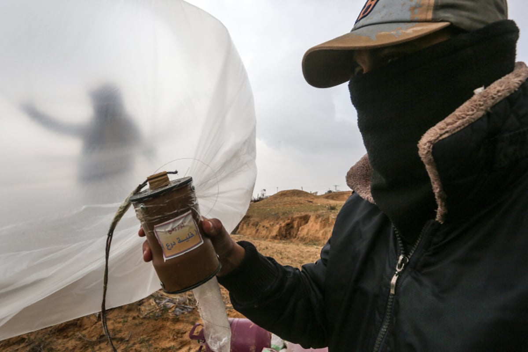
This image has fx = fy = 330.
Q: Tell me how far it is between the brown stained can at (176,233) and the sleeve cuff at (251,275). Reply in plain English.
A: It's about 160 millimeters.
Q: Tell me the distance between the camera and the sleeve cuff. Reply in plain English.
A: Looks like 566 millimeters.
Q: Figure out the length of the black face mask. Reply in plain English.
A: Maybe 301 millimeters.
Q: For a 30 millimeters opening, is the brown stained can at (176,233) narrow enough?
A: Nope
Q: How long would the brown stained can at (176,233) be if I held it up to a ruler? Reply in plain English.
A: My estimate is 180 millimeters.
